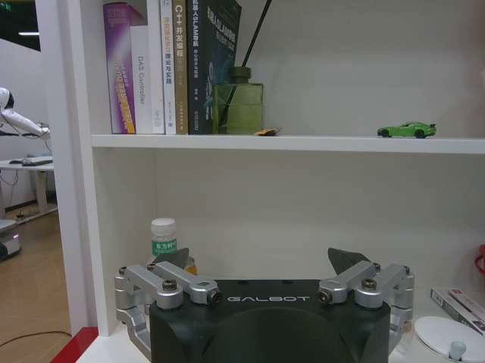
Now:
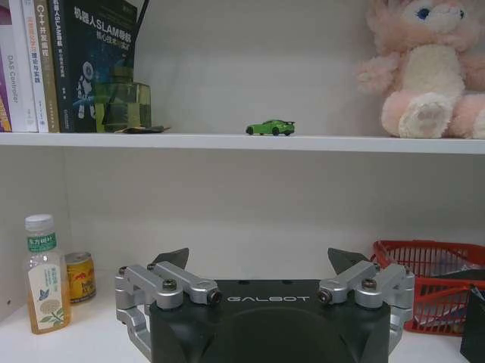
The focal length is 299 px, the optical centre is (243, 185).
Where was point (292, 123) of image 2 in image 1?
[433, 126]
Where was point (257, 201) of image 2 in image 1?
[355, 204]
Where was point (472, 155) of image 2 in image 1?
out of view
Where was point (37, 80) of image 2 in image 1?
[169, 81]
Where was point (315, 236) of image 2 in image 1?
[413, 239]
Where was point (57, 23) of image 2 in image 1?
[194, 23]
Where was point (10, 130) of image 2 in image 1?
[135, 132]
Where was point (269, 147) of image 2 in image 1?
[428, 150]
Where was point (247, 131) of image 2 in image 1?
[380, 134]
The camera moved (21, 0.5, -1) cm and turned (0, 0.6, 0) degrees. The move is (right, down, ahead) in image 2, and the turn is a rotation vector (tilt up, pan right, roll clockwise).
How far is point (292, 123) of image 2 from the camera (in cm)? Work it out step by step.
Match in image 1: (433, 126)
Lens distortion: small
Corrected for the turn = (433, 126) rotated by (0, -0.6, 0) degrees = (429, 126)
Parallax in x = 429 - 292 = 137 px
Pixels from centre = 429 - 243 = 186 px
Depth = (focal length × move right - pixels from centre × move ahead) / parallax = (299 × 21 - 186 × (-1)) / 137 = (6279 - (-186)) / 137 = 6465 / 137 = 47.2 cm
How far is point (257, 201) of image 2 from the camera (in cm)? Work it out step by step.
Match in image 1: (355, 204)
Lens distortion: small
Corrected for the turn = (355, 204) rotated by (0, -0.6, 0) degrees = (351, 204)
Parallax in x = 351 - 257 = 94 px
Pixels from centre = 351 - 243 = 108 px
Depth = (focal length × move right - pixels from centre × move ahead) / parallax = (299 × 21 - 108 × (-1)) / 94 = (6279 - (-108)) / 94 = 6387 / 94 = 67.9 cm
